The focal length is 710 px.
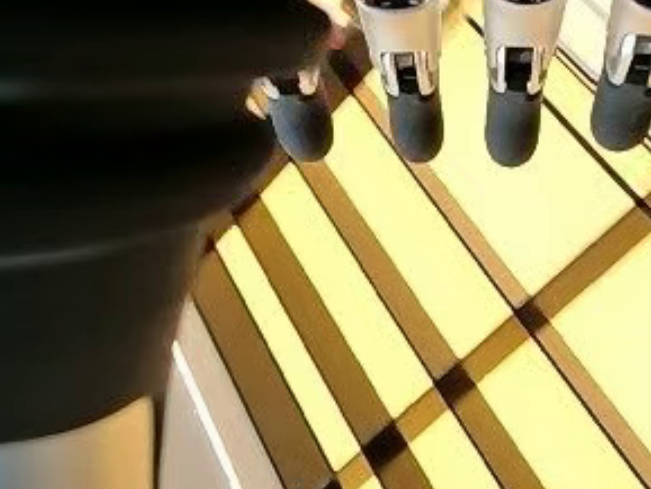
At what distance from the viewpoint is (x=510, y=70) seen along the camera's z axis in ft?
0.532

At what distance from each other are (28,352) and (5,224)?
1.2 cm

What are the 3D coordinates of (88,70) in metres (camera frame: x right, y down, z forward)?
(-0.017, -0.012, 0.056)

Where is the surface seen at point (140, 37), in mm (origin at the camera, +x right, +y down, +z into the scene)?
(-13, -15, 57)

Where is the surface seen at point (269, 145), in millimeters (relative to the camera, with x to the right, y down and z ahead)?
(-5, -9, 70)

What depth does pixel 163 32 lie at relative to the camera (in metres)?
0.058

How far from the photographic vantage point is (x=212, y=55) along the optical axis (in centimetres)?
6.1

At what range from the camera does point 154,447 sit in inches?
2.99

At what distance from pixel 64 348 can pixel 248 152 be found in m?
0.023

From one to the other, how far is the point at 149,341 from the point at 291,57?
0.095ft

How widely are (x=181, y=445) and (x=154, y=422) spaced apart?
77.8 cm

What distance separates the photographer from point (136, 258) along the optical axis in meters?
0.063

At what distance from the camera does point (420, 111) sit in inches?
7.08

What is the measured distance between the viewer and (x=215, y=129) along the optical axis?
0.211 ft

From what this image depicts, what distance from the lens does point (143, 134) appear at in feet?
0.199

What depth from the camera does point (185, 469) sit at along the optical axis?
79.3cm
